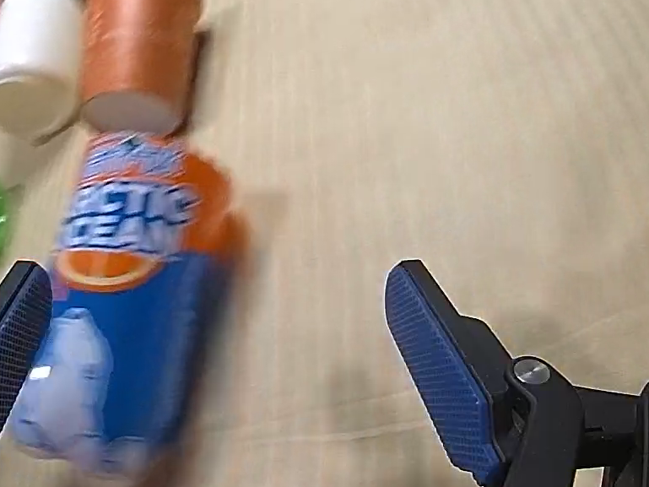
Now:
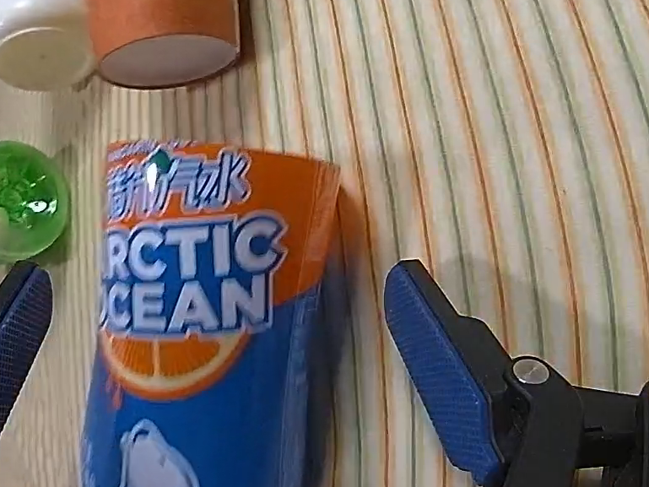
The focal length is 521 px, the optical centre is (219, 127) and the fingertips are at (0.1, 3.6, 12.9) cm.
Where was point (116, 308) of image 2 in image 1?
[76, 233]
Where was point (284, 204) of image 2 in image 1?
[203, 185]
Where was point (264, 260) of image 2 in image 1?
[183, 214]
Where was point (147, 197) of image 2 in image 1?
[117, 163]
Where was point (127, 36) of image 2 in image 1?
[110, 87]
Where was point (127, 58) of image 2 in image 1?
[105, 105]
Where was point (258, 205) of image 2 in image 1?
[187, 180]
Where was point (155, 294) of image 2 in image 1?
[110, 221]
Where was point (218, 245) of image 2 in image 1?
[157, 197]
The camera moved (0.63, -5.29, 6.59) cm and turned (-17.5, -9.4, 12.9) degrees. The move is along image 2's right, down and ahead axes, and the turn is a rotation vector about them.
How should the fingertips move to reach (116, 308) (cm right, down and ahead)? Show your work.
In image 1: (76, 233)
Lens distortion: small
Without the rotation = (76, 233) rotated by (17.5, 9.4, -12.9) degrees = (175, 91)
Shift in y = 91 - 308 = -217 px
Pixels from centre = 91 - 127 = -36 px
Depth = (focal length * move down - pixels from centre * move ahead) / shift = (521 * (-5.29) - (-36) * 6.59) / (-217) = (-2756.09 - (-237.24)) / (-217) = -2518.85 / (-217) = 11.6 cm
Right of the camera ≈ -2.4 cm
Down from the camera ≈ 4.3 cm
From the fingertips = (right, down, depth) - fingertips = (-2.4, 4.3, 11.6) - (0.1, 3.6, 12.9) = (-2.5, 0.7, -1.3) cm
Would the fingertips close on that exact spot? maybe
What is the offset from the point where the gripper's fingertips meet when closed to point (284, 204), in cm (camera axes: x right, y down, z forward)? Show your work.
In image 1: (203, 185)
Lens distortion: small
Without the rotation = (203, 185) rotated by (17.5, 9.4, -12.9) degrees = (285, 17)
Shift in y = 17 - 204 = -187 px
Pixels from centre = 17 - 127 = -110 px
Depth = (focal length * move down - pixels from centre * move ahead) / shift = (521 * (-5.29) - (-110) * 6.59) / (-187) = (-2756.09 - (-724.9)) / (-187) = -2031.19 / (-187) = 10.9 cm
Right of the camera = (x - centre x) * depth / focal length = (284 - 219) * 10.9 / 521 = 1.4 cm
Down from the camera = (y - centre y) * depth / focal length = (204 - 127) * 10.9 / 521 = 1.6 cm
From the fingertips = (right, down, depth) - fingertips = (1.4, 1.6, 10.9) - (0.1, 3.6, 12.9) = (1.3, -2.0, -2.0) cm
Would the fingertips close on that exact spot? no
